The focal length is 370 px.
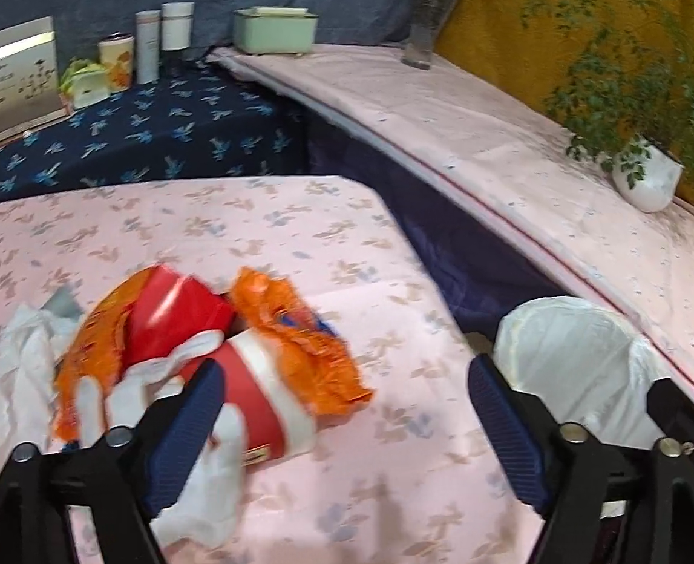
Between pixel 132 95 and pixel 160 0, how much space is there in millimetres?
261

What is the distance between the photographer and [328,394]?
0.236 m

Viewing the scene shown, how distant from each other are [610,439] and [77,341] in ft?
1.832

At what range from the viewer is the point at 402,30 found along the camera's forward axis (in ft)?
3.539

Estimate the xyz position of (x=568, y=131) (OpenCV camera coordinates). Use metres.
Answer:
(0.628, -0.413, 0.853)

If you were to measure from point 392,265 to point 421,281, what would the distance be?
0.033m

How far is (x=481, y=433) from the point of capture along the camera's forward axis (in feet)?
0.860

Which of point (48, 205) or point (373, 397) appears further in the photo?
point (48, 205)

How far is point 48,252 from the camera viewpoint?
0.974ft

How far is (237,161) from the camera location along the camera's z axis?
73.2 cm

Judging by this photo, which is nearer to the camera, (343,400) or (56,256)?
(343,400)

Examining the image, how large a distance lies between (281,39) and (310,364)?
82.9 centimetres

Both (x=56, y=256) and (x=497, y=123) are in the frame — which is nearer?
(x=56, y=256)

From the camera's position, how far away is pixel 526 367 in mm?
446

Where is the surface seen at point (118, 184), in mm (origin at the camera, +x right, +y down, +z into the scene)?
(-401, -165, 547)

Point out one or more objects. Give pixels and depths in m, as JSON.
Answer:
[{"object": "pink floral table", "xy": [282, 240], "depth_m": 0.379}, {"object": "crumpled orange wrapper", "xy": [301, 343], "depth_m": 0.229}, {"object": "red-and-white paper cup", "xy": [258, 409], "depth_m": 0.210}]

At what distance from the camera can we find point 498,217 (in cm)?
45.2

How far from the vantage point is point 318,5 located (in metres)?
0.870
